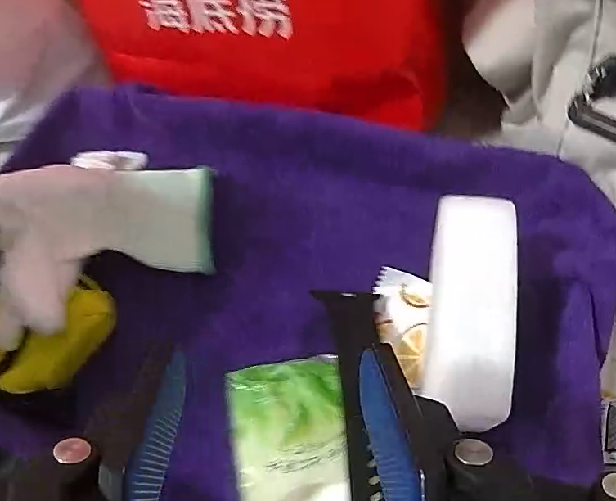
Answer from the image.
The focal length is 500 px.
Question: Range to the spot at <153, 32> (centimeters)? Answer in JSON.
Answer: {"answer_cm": 28}

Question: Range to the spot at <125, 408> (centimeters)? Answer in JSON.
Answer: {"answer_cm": 9}

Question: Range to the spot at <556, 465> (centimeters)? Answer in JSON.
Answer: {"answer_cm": 16}

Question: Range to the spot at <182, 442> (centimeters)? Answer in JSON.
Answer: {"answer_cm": 20}

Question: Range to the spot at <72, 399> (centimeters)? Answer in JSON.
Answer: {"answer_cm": 21}

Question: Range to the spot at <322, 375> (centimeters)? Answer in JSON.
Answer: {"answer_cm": 19}

